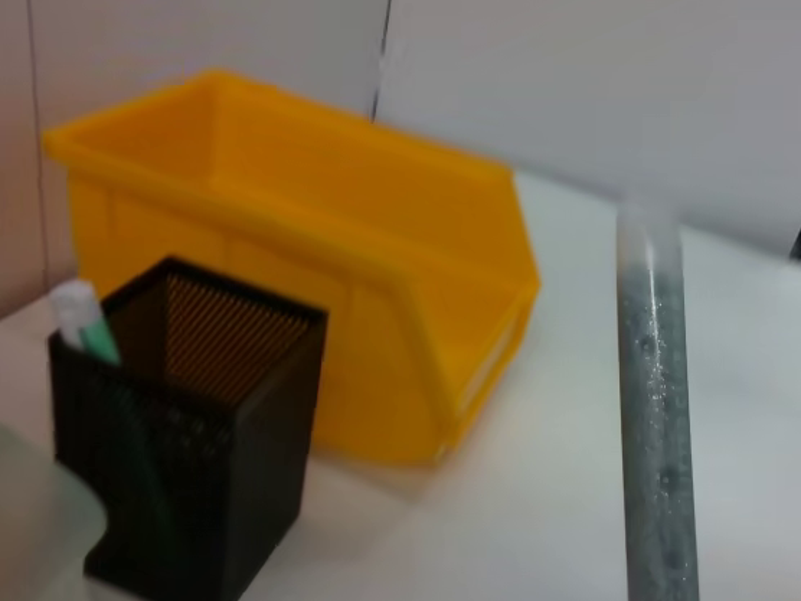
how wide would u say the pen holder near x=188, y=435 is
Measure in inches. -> 4.0 inches
